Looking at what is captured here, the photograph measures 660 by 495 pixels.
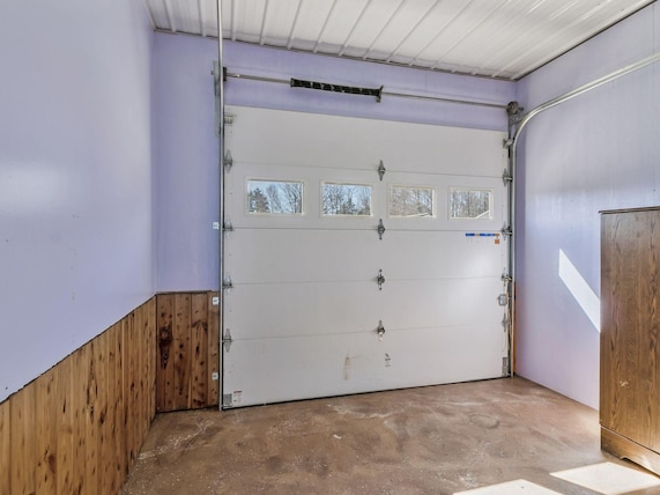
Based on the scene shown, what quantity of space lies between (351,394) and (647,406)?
6.64 ft

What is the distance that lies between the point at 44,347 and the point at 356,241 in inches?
97.0

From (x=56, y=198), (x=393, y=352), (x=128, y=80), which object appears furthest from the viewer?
(x=393, y=352)

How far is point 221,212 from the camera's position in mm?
2877

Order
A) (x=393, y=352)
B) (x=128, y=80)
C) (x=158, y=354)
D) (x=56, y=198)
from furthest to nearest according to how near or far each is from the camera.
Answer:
1. (x=393, y=352)
2. (x=158, y=354)
3. (x=128, y=80)
4. (x=56, y=198)

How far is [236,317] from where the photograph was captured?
2.93m

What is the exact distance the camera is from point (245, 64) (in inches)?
117

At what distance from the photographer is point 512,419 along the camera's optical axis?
109 inches

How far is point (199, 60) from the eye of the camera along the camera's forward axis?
9.44 feet

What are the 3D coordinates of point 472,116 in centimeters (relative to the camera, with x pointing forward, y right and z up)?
(360, 145, 134)

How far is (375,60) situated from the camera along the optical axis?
3283 millimetres

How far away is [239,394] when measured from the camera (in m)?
2.90

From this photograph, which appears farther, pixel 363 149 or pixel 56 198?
pixel 363 149

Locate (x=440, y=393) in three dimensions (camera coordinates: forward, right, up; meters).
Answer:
(3.23, 1.02, -1.35)

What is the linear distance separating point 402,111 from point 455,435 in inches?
111

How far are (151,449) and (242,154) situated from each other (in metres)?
2.27

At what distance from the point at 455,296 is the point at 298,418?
1.88 meters

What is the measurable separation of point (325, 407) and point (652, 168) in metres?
3.03

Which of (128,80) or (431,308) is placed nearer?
(128,80)

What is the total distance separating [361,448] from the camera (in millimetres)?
2334

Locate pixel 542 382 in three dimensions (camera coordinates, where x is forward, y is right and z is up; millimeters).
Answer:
(3424, 2053, -1304)

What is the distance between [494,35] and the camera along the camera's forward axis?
292 cm

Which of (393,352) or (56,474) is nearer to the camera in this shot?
(56,474)
